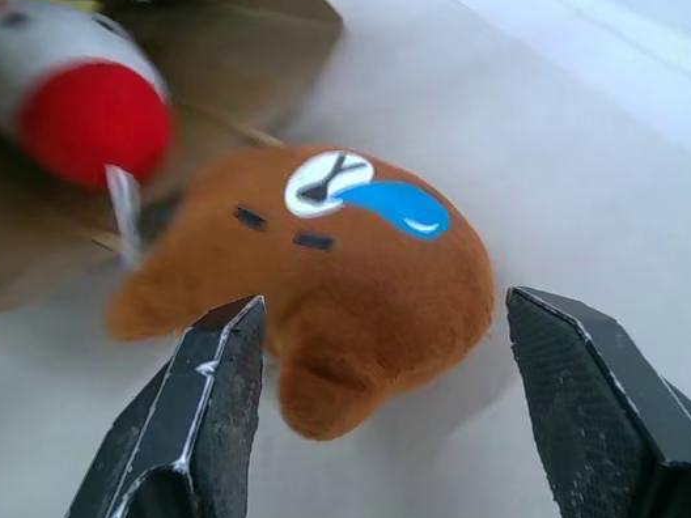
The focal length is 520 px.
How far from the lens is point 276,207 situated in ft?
0.456

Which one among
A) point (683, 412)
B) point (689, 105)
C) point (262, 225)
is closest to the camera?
point (683, 412)

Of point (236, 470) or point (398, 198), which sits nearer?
point (236, 470)

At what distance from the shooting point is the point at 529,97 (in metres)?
0.227

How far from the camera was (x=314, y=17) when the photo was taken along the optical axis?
23.9 centimetres

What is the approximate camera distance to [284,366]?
12.2cm

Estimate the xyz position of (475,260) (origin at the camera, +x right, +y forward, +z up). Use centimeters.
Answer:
(3.4, 13.7, 0.0)

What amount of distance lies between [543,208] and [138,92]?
0.148m

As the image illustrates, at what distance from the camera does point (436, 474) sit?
137 millimetres

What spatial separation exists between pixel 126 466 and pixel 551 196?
0.178m

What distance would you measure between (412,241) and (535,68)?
0.501 ft

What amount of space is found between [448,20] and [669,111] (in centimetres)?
11.3

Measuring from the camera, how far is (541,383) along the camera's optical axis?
0.292 feet

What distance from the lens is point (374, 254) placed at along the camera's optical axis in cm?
12.7

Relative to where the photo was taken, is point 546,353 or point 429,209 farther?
point 429,209

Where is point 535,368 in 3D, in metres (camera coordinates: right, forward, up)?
(0.034, 0.092, -0.019)

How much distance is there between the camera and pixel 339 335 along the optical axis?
119mm

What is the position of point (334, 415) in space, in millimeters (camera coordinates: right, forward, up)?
(-2, 114, -34)

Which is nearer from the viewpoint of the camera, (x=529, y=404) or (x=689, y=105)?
(x=529, y=404)

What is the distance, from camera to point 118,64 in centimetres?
16.3

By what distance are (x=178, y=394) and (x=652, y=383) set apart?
0.062 m

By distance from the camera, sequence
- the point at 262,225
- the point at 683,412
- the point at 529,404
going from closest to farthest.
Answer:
the point at 683,412 → the point at 529,404 → the point at 262,225

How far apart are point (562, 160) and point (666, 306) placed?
0.069 metres
